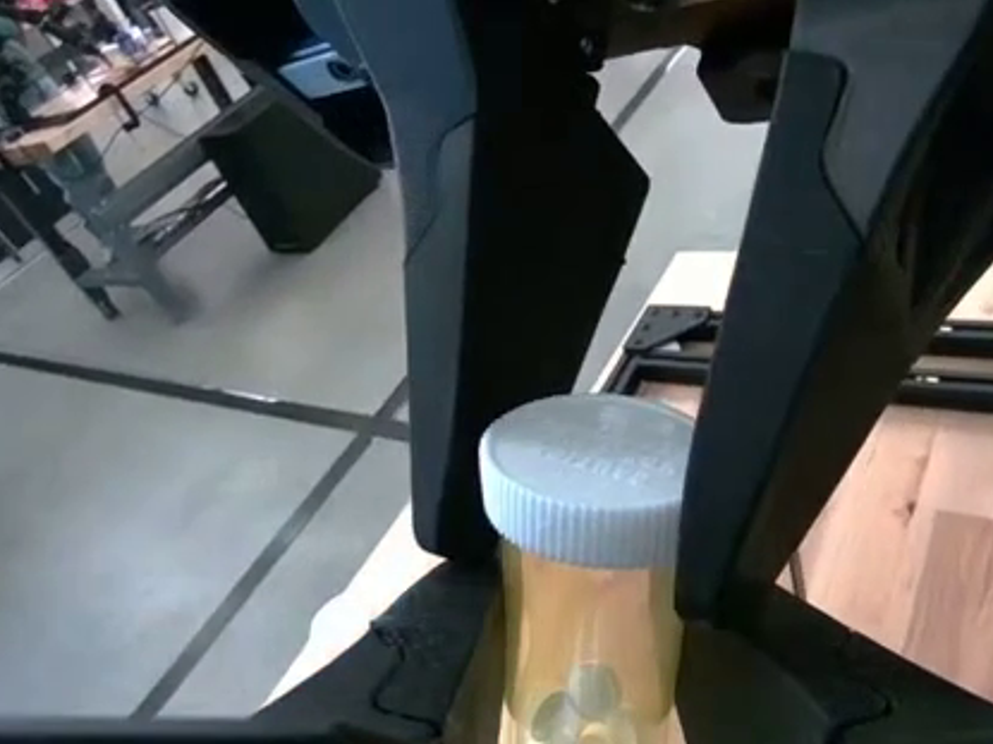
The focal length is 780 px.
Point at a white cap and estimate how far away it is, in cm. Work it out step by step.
Location: (582, 453)
Edges: (482, 464), (681, 492)
Size in the image = √((681 − 482)² + (492 − 464)²) = 201 px
Physical size ≈ 2.2 cm
Distance = focal length × physical size / size in the image = 780 × 2.2 / 201 = 8.5 cm
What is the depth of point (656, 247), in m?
2.441
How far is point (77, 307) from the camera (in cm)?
389.2
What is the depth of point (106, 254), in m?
3.423
